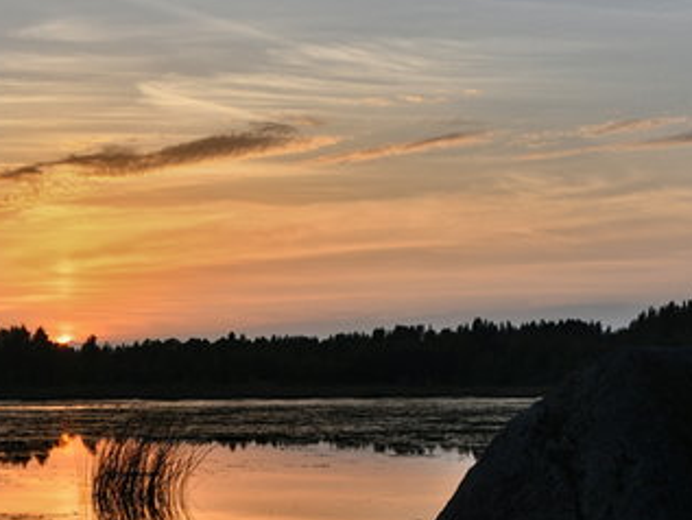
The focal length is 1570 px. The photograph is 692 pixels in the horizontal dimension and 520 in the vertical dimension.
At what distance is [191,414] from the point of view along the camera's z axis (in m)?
53.3

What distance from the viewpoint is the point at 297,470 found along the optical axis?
27.3 m

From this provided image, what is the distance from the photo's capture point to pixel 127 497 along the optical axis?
70.6ft

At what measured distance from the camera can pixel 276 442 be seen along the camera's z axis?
119 feet

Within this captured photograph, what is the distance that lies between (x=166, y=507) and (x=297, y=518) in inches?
91.4

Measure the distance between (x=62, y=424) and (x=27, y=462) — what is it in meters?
15.5

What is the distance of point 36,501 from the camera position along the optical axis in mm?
21992

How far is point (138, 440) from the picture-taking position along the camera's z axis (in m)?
26.6

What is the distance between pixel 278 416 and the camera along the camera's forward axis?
172 ft

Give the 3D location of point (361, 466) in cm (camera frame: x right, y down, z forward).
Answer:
(27, 376, 2832)

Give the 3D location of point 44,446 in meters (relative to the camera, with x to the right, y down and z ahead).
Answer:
(-6.88, 4.26, 35.20)

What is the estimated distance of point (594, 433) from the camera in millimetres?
10089

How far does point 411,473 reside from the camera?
1052 inches

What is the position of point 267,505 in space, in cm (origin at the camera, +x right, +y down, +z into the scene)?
(-108, 337, 2124)
